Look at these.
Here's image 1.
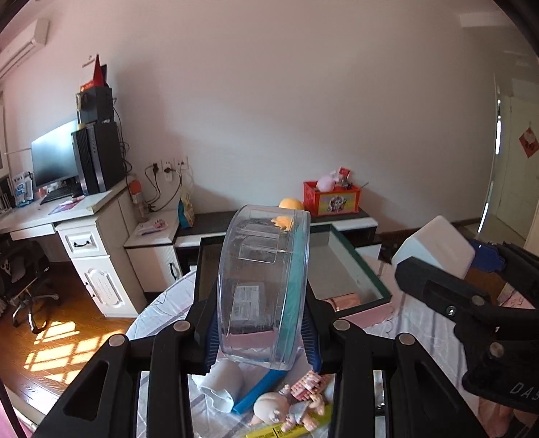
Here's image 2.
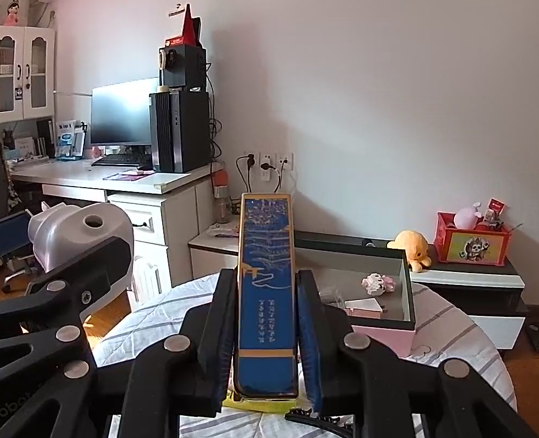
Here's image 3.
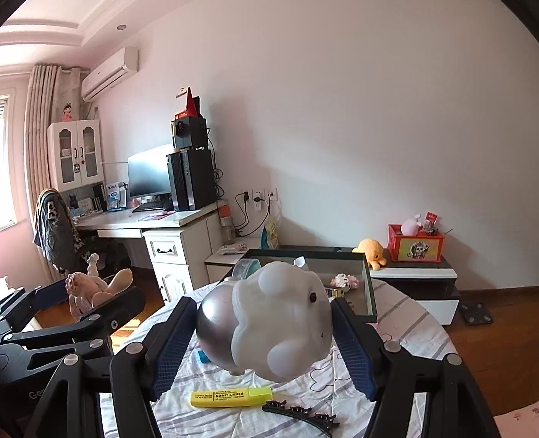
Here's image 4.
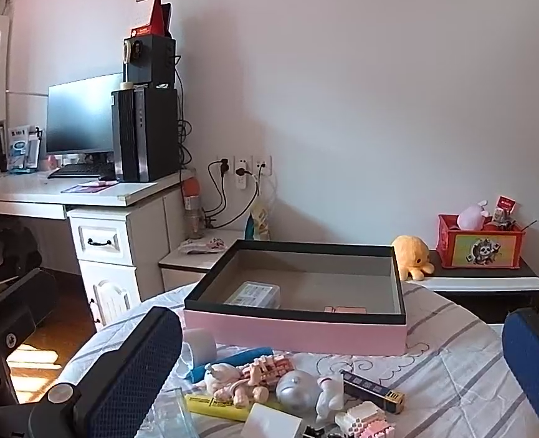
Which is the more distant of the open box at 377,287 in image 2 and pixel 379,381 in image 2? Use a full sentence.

In terms of distance to the camera, between the open box at 377,287 in image 2 and pixel 379,381 in image 2 the larger belongs to the open box at 377,287 in image 2.

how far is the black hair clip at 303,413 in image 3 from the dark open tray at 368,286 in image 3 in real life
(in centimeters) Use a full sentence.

The distance separating the dark open tray at 368,286 in image 3 and the black hair clip at 303,413 in image 3 is roughly 24.8 cm.

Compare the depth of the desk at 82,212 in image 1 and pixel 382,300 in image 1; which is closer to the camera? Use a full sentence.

Measured from the camera, the closer of the desk at 82,212 in image 1 and pixel 382,300 in image 1 is pixel 382,300 in image 1.

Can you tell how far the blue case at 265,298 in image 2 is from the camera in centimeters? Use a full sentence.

The distance between the lens and the blue case at 265,298 in image 2 is 10.1 cm.

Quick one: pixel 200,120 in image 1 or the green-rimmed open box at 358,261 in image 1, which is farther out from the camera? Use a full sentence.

Between the green-rimmed open box at 358,261 in image 1 and pixel 200,120 in image 1, the greater distance from the camera belongs to pixel 200,120 in image 1.

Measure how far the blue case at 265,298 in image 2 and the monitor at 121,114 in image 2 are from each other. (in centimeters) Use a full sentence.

The blue case at 265,298 in image 2 and the monitor at 121,114 in image 2 sit about 180.8 cm from each other.

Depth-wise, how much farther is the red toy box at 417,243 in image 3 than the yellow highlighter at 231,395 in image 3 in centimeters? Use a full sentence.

The additional distance from the camera to the red toy box at 417,243 in image 3, beyond the yellow highlighter at 231,395 in image 3, is 89.7 cm.

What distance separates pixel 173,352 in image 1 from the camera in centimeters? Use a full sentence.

Pixel 173,352 in image 1 lies at roughly 5.8 cm from the camera.

